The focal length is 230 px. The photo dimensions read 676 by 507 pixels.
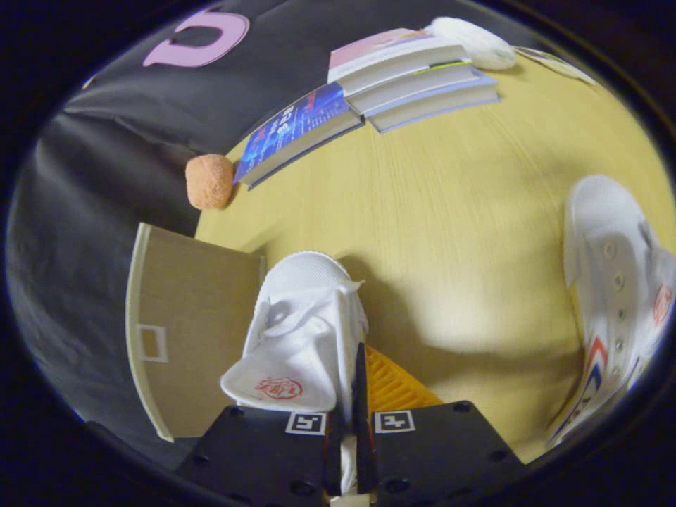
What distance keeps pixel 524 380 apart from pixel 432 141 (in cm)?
26.4

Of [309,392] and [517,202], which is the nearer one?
[309,392]

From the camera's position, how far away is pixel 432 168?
7.61 inches

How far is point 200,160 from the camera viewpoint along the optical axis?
44.0 cm

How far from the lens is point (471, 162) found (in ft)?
0.56

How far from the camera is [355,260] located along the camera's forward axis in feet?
0.71

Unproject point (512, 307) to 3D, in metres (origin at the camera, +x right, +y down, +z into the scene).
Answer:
(0.123, 0.043, 0.125)

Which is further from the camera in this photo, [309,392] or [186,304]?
[186,304]

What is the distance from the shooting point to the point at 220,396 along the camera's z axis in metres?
0.18

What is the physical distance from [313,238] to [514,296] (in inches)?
8.28

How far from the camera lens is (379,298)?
0.626 feet

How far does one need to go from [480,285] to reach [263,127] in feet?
1.66

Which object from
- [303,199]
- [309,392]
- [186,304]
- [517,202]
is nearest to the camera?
[309,392]

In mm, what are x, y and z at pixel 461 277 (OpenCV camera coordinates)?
(93, 20, 155)

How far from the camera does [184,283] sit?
20.3 cm

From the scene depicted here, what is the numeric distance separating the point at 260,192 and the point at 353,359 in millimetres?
354

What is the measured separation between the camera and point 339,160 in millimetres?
274

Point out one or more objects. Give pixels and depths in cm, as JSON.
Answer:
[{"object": "white high-top shoe", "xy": [305, 324], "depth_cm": 13.3}, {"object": "orange fuzzy ball", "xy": [210, 182], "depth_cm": 41.9}, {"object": "yellow wooden table", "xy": [456, 212], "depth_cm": 17.0}]
